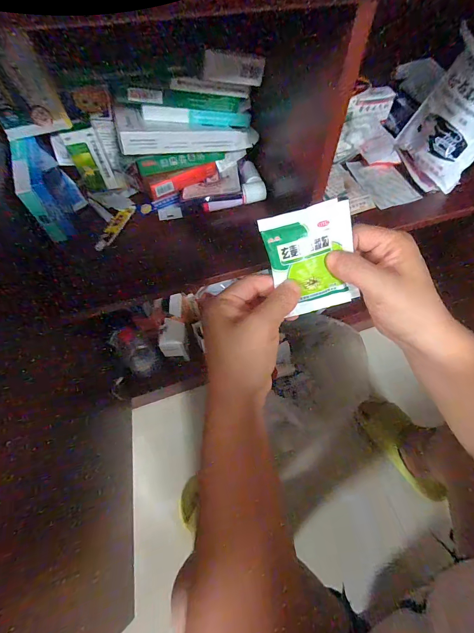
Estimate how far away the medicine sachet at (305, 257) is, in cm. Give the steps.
Opposite edges: (301, 209), (329, 307)
Actual size ≈ 8.0 cm
Apparent size = √((329 - 301)² + (307 - 209)²) = 102 px
Focal length ≈ 310 px
Depth = focal length · actual size / apparent size = 310 · 8.0 / 102 = 24.3 cm
